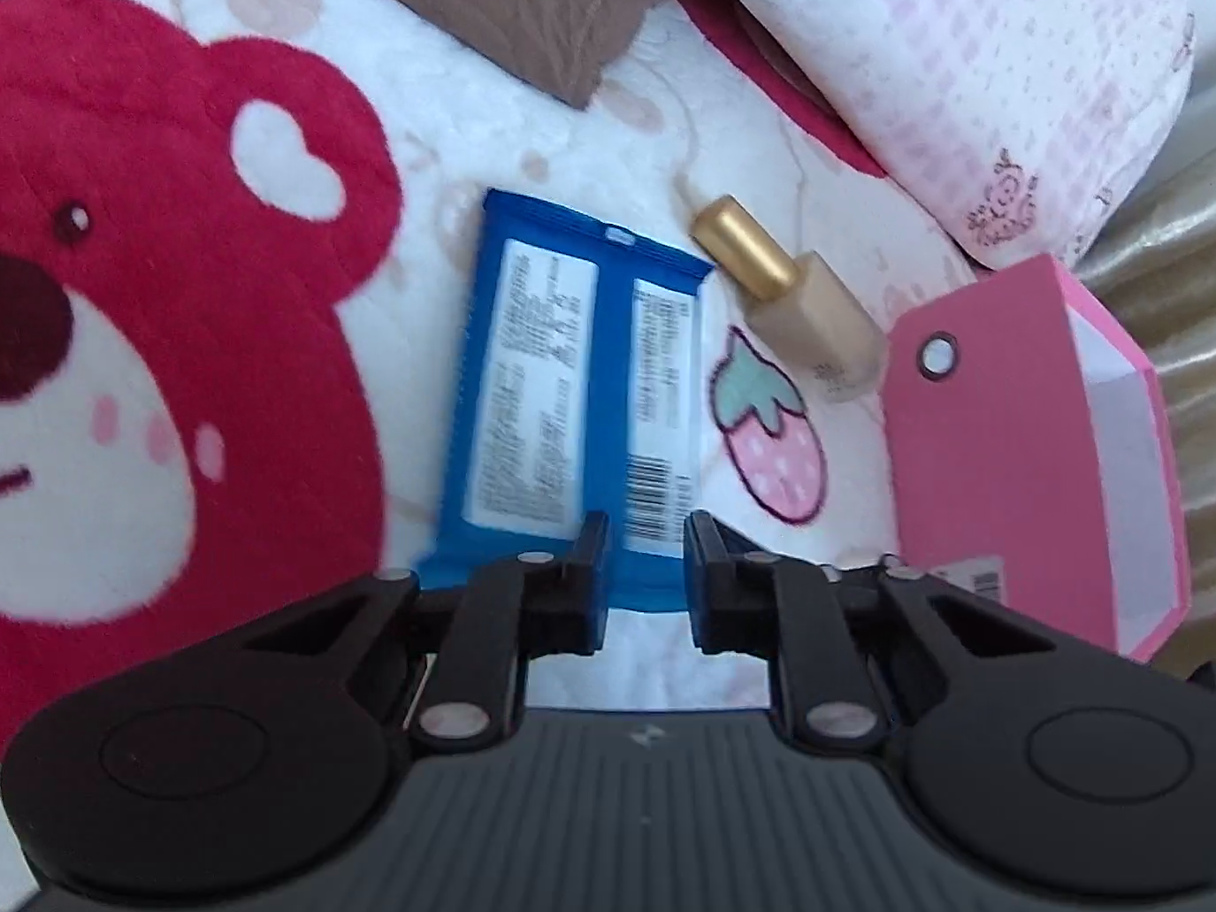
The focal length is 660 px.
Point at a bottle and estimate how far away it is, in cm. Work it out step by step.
Position in the image: (801, 310)
Edges: (753, 330), (828, 266)
Span in pixels = sqrt((828 - 753)**2 + (330 - 266)**2) = 99 px
Physical span ~ 4.4 cm
Distance from the camera = focal length * physical span / span in pixels = 660 * 4.4 / 99 = 29.3 cm
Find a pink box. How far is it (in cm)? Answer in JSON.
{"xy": [1027, 417], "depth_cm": 26.3}
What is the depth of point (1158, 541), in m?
0.393
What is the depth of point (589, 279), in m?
0.211
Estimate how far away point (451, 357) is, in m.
0.187
